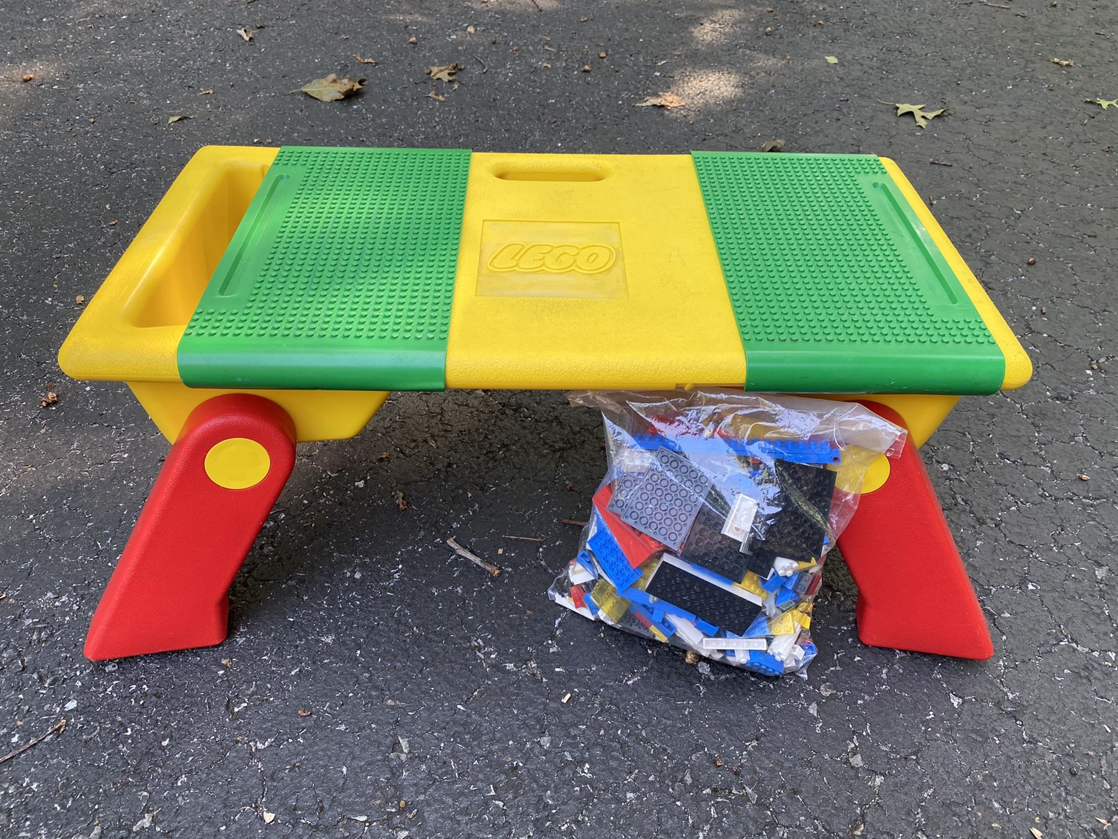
### please estimate depth for the white lego brick seen at (x=735, y=643)
Give it in inches. A rough figure will do.
Somewhere near 30 inches.

### For this image, determine the depth of the plastic bag of lego bricks seen at (x=719, y=519). Give it in inches. A rough figure will do.
I'd estimate 28 inches.

### Where along the depth axis is the spot at pixel (x=732, y=256), counting from the camera? Give it in inches. A rough figure will do.
I'd say 29 inches.

